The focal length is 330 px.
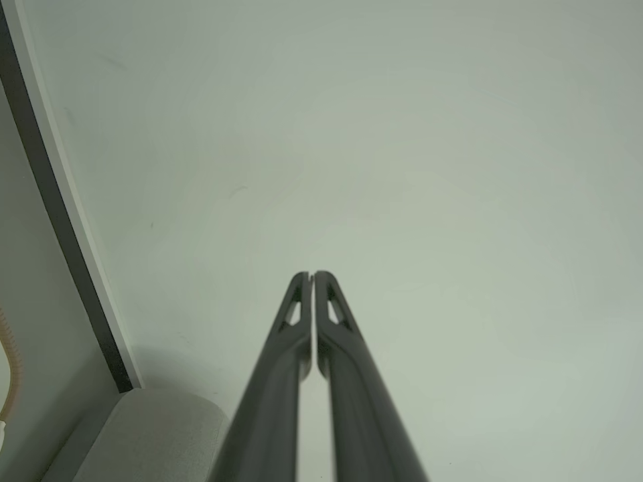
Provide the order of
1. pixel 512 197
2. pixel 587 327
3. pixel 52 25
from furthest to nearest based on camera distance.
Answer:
1. pixel 587 327
2. pixel 512 197
3. pixel 52 25

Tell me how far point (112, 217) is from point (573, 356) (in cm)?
108.6

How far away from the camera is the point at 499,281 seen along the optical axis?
698mm

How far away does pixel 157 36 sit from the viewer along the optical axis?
48.4 cm

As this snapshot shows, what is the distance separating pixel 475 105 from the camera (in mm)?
544

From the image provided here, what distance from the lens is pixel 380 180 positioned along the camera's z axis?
0.596m

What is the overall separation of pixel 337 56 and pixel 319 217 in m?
0.266

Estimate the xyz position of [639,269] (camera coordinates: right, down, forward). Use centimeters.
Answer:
(66.5, 5.9, 68.4)

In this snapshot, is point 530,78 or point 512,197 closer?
point 530,78

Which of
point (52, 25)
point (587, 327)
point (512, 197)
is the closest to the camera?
point (52, 25)

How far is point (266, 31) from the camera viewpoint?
19.25 inches

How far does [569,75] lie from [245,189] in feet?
1.832

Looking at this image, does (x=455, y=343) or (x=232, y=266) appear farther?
(x=455, y=343)

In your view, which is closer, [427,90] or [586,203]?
[427,90]

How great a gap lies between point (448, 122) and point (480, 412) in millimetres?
775

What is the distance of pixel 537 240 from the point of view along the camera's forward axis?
65.6 cm

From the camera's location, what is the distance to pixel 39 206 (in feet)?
1.884

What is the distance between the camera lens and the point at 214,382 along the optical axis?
812 millimetres

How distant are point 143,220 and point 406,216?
50.5 centimetres

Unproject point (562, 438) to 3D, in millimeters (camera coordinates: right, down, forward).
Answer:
(705, 577, 931)

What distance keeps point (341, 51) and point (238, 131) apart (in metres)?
0.204

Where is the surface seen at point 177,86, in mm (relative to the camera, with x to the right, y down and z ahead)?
(-231, -248, 516)

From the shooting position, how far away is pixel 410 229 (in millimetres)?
640
